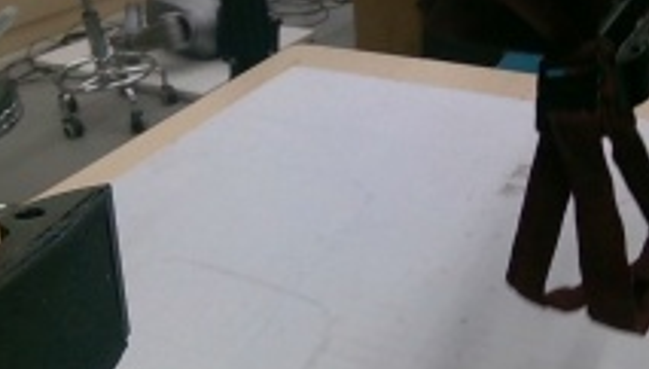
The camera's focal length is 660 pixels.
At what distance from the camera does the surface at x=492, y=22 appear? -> ~19.6 cm
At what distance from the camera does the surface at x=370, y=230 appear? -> ~45.2 cm
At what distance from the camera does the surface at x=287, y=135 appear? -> ~58.1 cm
